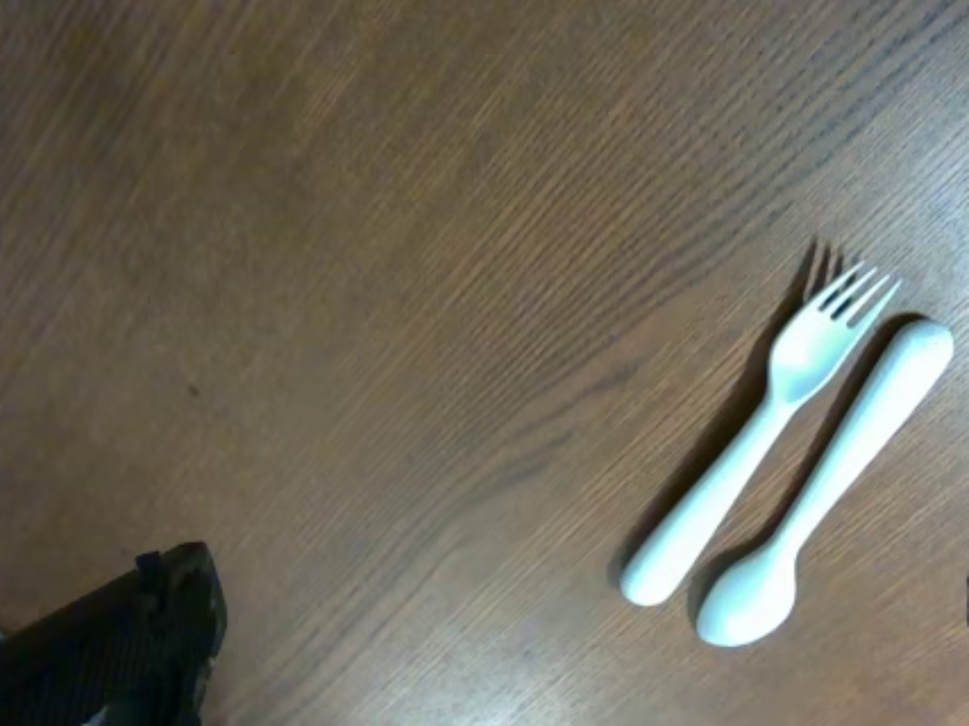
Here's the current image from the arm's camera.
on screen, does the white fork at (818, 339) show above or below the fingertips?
Above.

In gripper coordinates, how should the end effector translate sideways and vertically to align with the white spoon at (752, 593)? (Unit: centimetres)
Right: 6.9 centimetres / down: 15.0 centimetres.

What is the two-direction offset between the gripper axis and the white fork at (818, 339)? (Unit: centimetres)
Right: 8.2 centimetres / down: 4.2 centimetres.

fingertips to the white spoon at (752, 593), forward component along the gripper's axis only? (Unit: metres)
0.148 metres.

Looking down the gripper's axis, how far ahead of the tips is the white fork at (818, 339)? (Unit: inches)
6.2 inches.

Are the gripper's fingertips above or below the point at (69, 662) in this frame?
Above.

